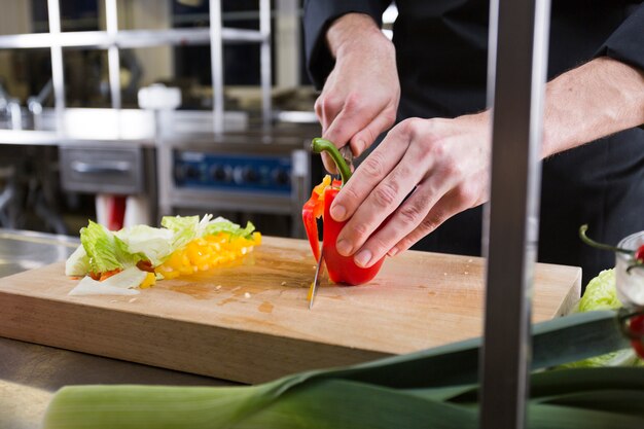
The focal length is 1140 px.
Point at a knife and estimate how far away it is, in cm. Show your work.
Location: (316, 280)
Endpoints: (309, 309), (323, 248)
Apparent size = √((323 - 309)² + (309 - 248)²) = 63 px
Actual size ≈ 6.4 cm
Distance from the camera = focal length × actual size / apparent size = 1140 × 6.4 / 63 = 115.8 cm
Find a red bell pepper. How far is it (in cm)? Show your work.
Location: (330, 225)
Endpoints: (315, 139), (345, 283)
Apparent size = √((345 - 315)² + (283 - 139)²) = 147 px
Actual size ≈ 15.9 cm
Distance from the camera = focal length × actual size / apparent size = 1140 × 15.9 / 147 = 123.3 cm
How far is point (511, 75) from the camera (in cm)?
73.3
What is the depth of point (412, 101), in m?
1.606
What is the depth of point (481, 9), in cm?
151.9
